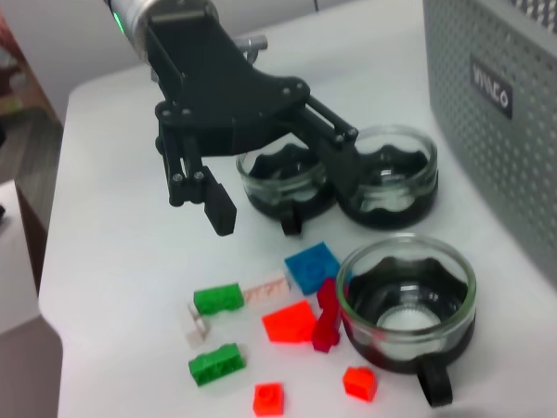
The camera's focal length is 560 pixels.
What depth would a depth sensor at the camera report for the surface at <286, 5>, in cm? Return JSON.
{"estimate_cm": 76.6}
In this picture, how far from the camera is the surface at <111, 284>, in cm? Return JSON.
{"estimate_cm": 43.1}
How far is the surface at <459, 241> from where the picture was taken, in cm? Return JSON.
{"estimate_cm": 38.3}
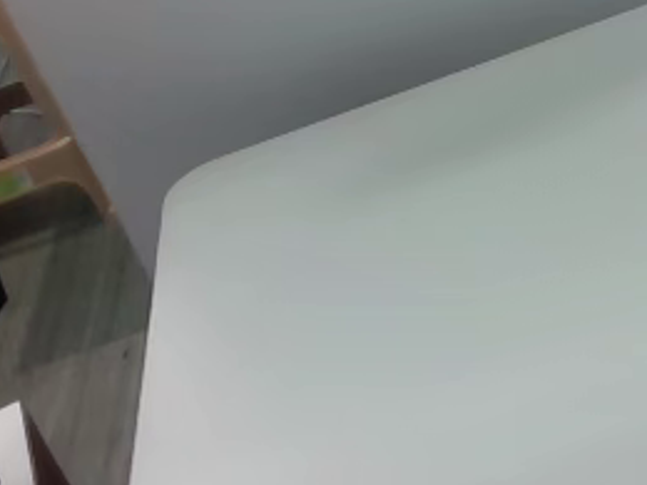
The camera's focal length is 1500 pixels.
What depth would a depth sensor at the camera report for the surface at <215, 103>, in cm? Return JSON.
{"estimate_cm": 85.1}
In this picture, how far from the camera is the surface at <60, 242>, in cm? Return JSON.
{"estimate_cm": 246.4}
How far is the surface at <105, 55> from where the picture was taken, in cm? Return JSON.
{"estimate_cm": 84.0}
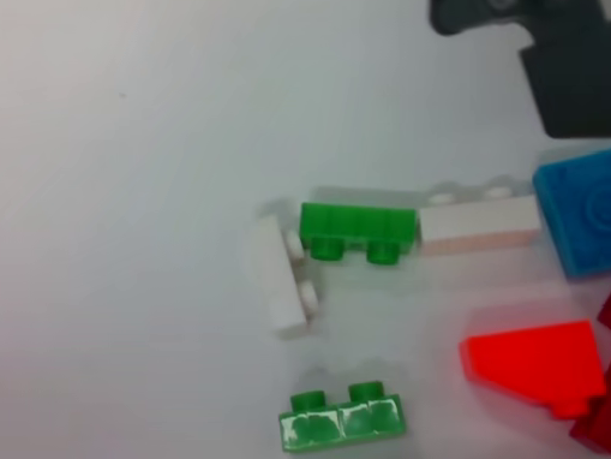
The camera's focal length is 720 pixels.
What depth would a depth sensor at the camera report for the surface at <503, 213>, in cm? Return JSON.
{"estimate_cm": 19.8}
In this picture, how far from the camera is the surface at <251, 299>, in cm? Return JSON.
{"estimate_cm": 21.0}
How far is the surface at <4, 269> from where the picture was taken, in cm? Return JSON.
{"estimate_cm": 21.6}
